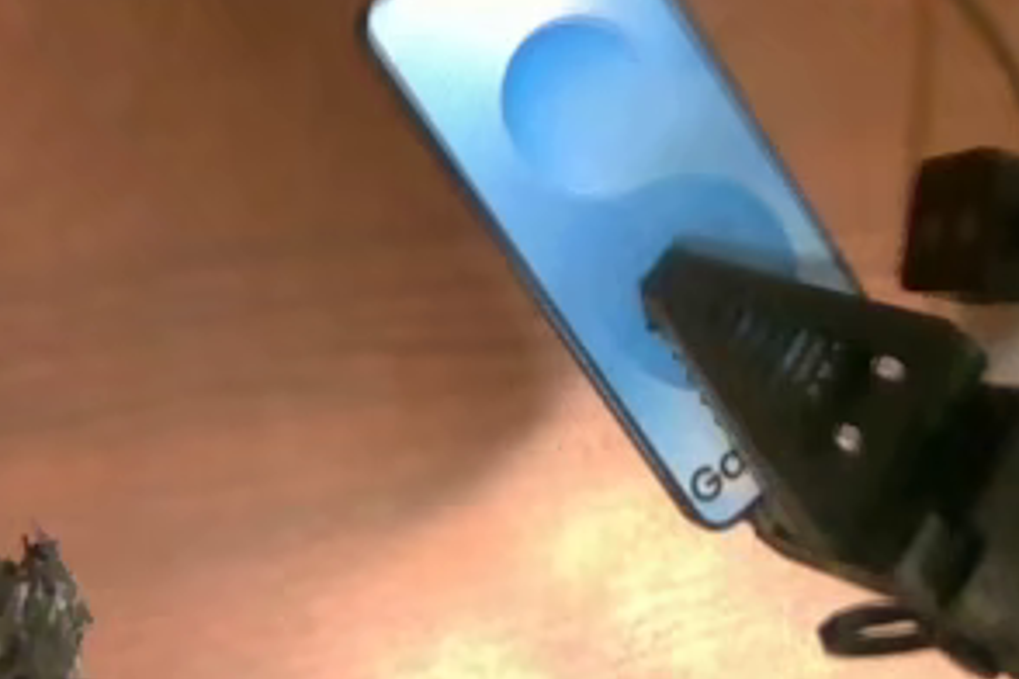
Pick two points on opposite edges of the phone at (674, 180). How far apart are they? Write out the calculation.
True size ≈ 7.3 cm
Opposite edges: (524, 280), (758, 126)
Size in the image = √((758 - 524)² + (280 - 126)²) = 280 px
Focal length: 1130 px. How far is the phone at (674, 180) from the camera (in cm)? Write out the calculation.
Distance from the camera = focal length × true size / size in the image = 1130 × 7.3 / 280 = 29.5 cm
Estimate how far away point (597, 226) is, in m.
0.276
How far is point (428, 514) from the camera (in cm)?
38.9
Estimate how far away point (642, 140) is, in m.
0.281
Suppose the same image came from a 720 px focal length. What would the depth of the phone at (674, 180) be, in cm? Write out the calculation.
Distance from the camera = focal length × true size / size in the image = 720 × 7.3 / 280 = 18.8 cm
